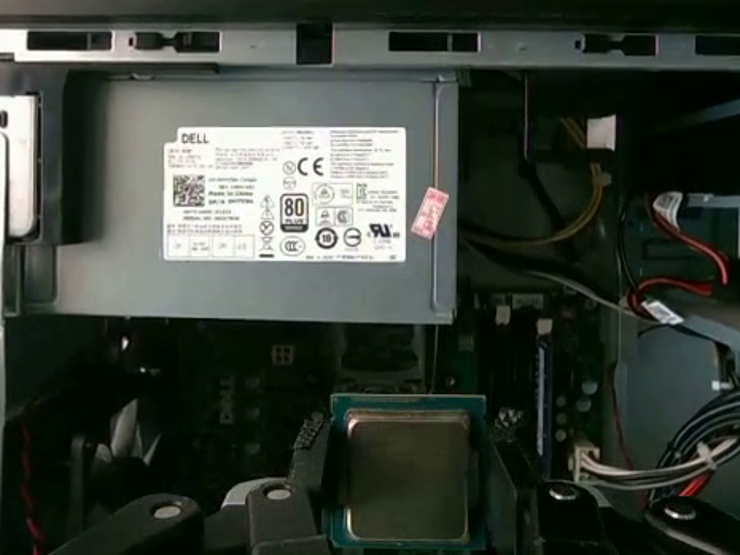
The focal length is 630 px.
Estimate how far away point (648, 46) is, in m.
0.188
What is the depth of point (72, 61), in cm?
19.4
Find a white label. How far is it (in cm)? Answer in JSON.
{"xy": [253, 194], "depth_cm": 20.1}
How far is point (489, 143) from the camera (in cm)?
35.0
